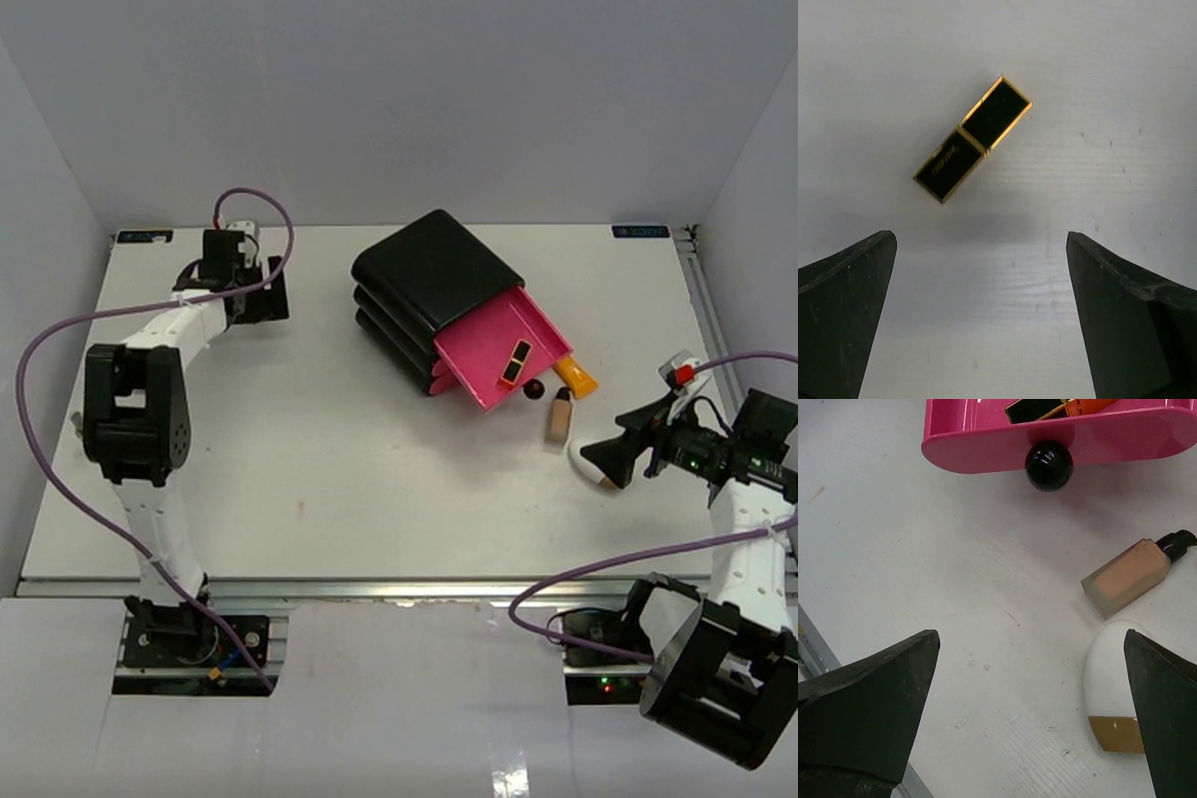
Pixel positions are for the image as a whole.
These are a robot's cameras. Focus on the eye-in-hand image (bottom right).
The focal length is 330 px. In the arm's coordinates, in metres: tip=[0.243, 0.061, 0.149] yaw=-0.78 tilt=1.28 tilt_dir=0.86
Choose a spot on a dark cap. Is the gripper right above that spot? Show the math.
Dark cap: at (1178, 545)
Where the gripper would land: (1072, 682)
Gap right in the image ≈ 0.093 m
Gap up in the image ≈ 0.103 m
Image right, in the arm's axes = (cos(yaw), sin(yaw)) = (cos(-0.78), sin(-0.78)) = (0.711, -0.703)
Image up, in the arm's axes = (-sin(yaw), cos(yaw)) = (0.703, 0.711)
Move = gap right * image right + gap up * image up = 0.093 * (0.711, -0.703) + 0.103 * (0.703, 0.711) = (0.139, 0.008) m
Goal = tip + move = (0.243, 0.061) + (0.139, 0.008) = (0.382, 0.069) m
Length of the move = sqrt(0.139^2 + 0.008^2) = 0.139 m
Lined up (within 0.02 m)? 0.139 >= 0.02, so no
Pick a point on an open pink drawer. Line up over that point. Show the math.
Open pink drawer: at (1060, 436)
Where the gripper would land: (1072, 682)
Gap right in the image ≈ 0.015 m (measured in the arm's xy plane; from this camera angle, the point appears left of the landing spot)
Gap up in the image ≈ 0.127 m
Image right, in the arm's axes = (cos(yaw), sin(yaw)) = (cos(-0.78), sin(-0.78)) = (0.711, -0.703)
Image up, in the arm's axes = (-sin(yaw), cos(yaw)) = (0.703, 0.711)
Move = gap right * image right + gap up * image up = 0.015 * (0.711, -0.703) + 0.127 * (0.703, 0.711) = (0.100, 0.080) m
Goal = tip + move = (0.243, 0.061) + (0.100, 0.080) = (0.343, 0.141) m
Length of the move = sqrt(0.100^2 + 0.080^2) = 0.128 m
Lined up before the move (within 0.02 m)? 0.128 >= 0.02, so no
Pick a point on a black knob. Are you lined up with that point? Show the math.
Black knob: at (1048, 465)
Where the gripper would land: (1072, 682)
Gap right in the image ≈ 0.006 m (measured in the arm's xy plane; from this camera angle, the point appears left of the landing spot)
Gap up in the image ≈ 0.109 m
Image right, in the arm's axes = (cos(yaw), sin(yaw)) = (cos(-0.78), sin(-0.78)) = (0.711, -0.703)
Image up, in the arm's axes = (-sin(yaw), cos(yaw)) = (0.703, 0.711)
Move = gap right * image right + gap up * image up = 0.006 * (0.711, -0.703) + 0.109 * (0.703, 0.711) = (0.081, 0.073) m
Goal = tip + move = (0.243, 0.061) + (0.081, 0.073) = (0.324, 0.134) m
Length of the move = sqrt(0.081^2 + 0.073^2) = 0.109 m
Lined up (within 0.02 m)? 0.109 >= 0.02, so no
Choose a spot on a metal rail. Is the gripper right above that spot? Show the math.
Metal rail: at (799, 628)
Where the gripper would land: (1072, 682)
Gap right in the image ≈ -0.313 m
Gap up in the image ≈ 0.067 m
Image right, in the arm's axes = (cos(yaw), sin(yaw)) = (cos(-0.78), sin(-0.78)) = (0.711, -0.703)
Image up, in the arm's axes = (-sin(yaw), cos(yaw)) = (0.703, 0.711)
Move = gap right * image right + gap up * image up = -0.313 * (0.711, -0.703) + 0.067 * (0.703, 0.711) = (-0.175, 0.268) m
Goal = tip + move = (0.243, 0.061) + (-0.175, 0.268) = (0.068, 0.329) m
Length of the move = sqrt((-0.175)^2 + 0.268^2) = 0.320 m
Lined up (within 0.02 m)? 0.320 >= 0.02, so no
